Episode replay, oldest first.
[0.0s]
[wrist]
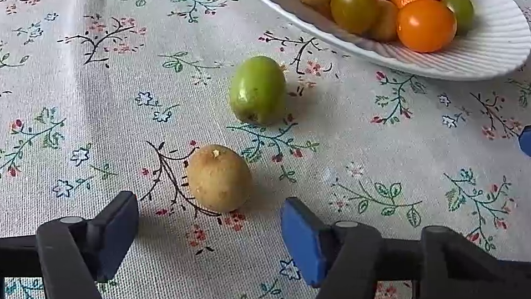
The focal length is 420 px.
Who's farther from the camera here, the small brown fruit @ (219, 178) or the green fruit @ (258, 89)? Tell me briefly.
The green fruit is more distant.
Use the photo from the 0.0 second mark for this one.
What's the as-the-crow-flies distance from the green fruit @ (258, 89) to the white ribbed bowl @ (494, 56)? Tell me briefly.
Close to 0.141 m.
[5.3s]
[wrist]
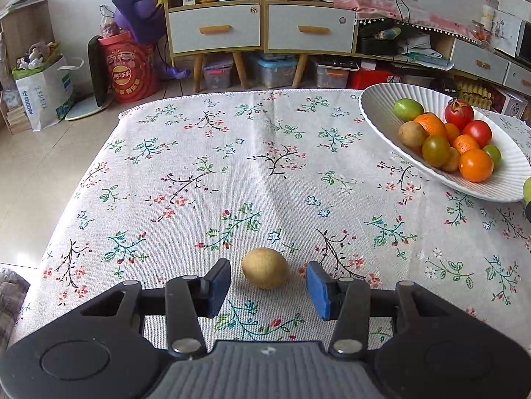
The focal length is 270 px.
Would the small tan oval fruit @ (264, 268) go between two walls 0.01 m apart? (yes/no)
no
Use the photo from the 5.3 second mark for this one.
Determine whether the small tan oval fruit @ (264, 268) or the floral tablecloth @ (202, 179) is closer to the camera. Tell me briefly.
The small tan oval fruit is closer to the camera.
